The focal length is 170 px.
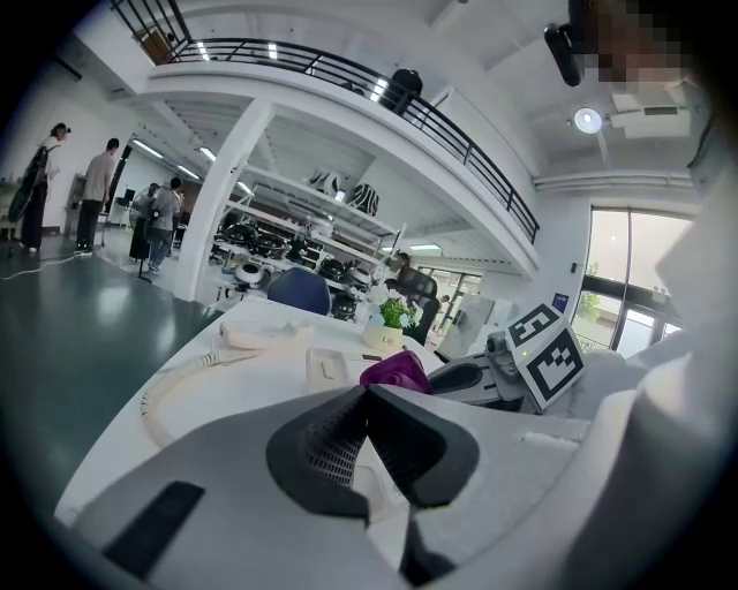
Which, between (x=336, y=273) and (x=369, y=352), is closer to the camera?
(x=369, y=352)

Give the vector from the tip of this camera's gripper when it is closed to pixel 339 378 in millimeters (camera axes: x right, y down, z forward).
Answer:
(-44, 55, 105)

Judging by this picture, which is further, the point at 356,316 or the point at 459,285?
the point at 459,285

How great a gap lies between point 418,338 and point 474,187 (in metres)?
2.126

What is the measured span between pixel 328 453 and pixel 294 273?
120.2 centimetres

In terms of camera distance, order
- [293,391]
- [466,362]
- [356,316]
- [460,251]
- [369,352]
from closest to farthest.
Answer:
[466,362], [293,391], [369,352], [356,316], [460,251]

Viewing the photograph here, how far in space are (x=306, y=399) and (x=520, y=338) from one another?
0.199 m

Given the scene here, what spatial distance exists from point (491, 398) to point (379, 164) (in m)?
2.770

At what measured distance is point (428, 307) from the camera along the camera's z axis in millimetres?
1350

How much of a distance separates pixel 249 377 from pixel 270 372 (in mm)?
36

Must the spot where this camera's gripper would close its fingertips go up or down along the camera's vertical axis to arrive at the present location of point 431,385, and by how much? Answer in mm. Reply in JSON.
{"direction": "down", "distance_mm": 67}

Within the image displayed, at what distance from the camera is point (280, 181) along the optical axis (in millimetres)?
1508

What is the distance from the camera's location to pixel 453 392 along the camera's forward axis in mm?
168

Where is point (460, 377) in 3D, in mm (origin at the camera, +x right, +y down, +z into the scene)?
(125, 108, 204)

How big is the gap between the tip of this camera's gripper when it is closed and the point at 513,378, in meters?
0.139

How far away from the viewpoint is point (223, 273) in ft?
5.872

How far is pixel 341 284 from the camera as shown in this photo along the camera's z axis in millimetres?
1949

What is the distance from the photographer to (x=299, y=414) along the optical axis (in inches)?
2.75

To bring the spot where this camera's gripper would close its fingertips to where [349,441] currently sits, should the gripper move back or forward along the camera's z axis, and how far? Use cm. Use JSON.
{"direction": "back", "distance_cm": 3.3}

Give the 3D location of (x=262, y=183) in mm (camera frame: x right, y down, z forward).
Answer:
(-1342, -1453, 1819)

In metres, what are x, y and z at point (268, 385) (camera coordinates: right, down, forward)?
(-0.146, 0.132, 0.222)

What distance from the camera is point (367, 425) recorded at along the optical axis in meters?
0.095

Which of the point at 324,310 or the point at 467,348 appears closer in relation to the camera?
the point at 324,310

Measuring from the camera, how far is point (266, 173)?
4.652 ft

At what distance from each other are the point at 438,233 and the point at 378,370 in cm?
366.8

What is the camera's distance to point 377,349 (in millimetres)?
513

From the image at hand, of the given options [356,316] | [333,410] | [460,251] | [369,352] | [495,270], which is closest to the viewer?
[333,410]
